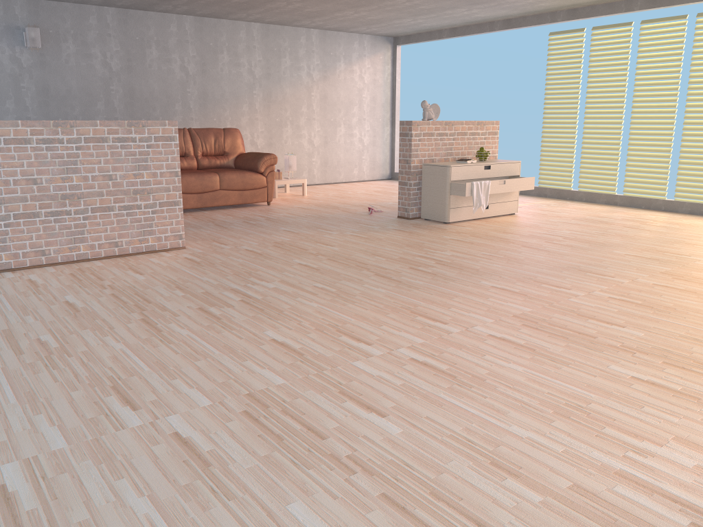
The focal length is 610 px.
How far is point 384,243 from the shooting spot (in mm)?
5391

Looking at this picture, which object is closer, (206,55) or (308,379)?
(308,379)

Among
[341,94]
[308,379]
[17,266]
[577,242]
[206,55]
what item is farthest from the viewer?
[341,94]

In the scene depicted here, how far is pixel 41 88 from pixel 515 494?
770cm

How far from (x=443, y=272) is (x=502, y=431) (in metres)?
2.30

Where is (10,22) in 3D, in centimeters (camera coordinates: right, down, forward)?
(-402, -284, 719)

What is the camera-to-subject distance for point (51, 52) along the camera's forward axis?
7.49 meters

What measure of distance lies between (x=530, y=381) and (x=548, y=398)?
0.16 metres

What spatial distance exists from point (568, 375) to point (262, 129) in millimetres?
7648

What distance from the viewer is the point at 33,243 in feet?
14.6

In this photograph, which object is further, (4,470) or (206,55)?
(206,55)

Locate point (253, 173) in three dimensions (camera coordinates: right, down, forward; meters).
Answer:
(-1.21, -1.12, 7.55)

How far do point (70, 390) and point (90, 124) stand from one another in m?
2.71

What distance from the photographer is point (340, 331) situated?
10.3ft

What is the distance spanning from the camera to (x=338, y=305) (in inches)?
141

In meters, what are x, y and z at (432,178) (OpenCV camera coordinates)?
(0.85, -0.91, 6.45)

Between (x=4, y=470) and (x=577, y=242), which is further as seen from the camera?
(x=577, y=242)

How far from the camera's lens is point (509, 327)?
10.5ft

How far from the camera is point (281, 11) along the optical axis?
8.09m

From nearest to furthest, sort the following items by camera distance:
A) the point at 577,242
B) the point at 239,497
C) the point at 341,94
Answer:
1. the point at 239,497
2. the point at 577,242
3. the point at 341,94

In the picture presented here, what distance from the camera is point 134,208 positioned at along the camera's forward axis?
4833 millimetres

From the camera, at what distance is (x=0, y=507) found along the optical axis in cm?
171

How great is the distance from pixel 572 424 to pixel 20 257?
12.9ft
